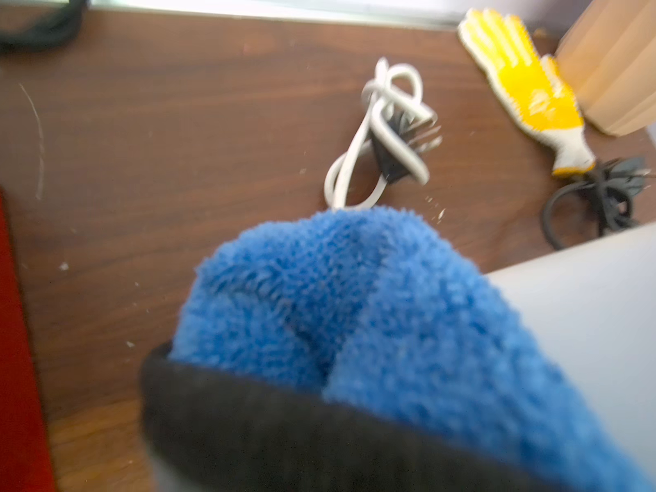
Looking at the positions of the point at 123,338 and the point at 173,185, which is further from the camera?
the point at 173,185

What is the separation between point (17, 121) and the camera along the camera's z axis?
6.63 inches

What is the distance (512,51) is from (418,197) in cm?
24.9

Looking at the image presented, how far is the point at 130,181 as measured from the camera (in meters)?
0.176

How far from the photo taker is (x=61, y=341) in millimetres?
142

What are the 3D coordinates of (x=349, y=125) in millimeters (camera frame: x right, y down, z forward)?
(20, -96, 244)

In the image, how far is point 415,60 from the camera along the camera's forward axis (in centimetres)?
29.9

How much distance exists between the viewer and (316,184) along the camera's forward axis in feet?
0.705

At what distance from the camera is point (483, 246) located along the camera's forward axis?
0.810 ft

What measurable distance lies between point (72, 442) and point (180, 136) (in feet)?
0.561

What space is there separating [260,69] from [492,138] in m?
0.242

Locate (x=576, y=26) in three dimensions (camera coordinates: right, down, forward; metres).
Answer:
(0.305, -0.252, 0.343)

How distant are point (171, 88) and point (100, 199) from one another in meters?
0.089

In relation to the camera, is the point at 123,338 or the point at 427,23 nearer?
the point at 123,338

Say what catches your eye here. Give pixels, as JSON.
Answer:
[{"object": "blue fluffy cloth", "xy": [368, 306]}]

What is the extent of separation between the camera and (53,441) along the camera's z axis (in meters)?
0.129

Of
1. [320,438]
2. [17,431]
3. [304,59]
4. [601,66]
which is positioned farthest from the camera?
[601,66]

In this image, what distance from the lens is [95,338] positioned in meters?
0.146
